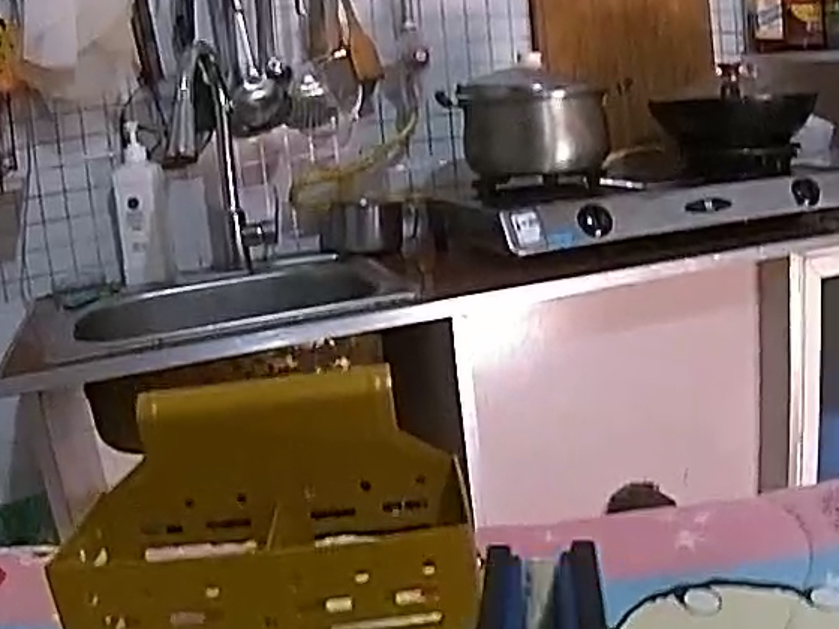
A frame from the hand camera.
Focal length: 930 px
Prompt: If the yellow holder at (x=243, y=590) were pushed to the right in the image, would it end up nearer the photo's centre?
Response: yes

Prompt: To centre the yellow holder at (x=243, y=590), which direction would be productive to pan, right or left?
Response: left

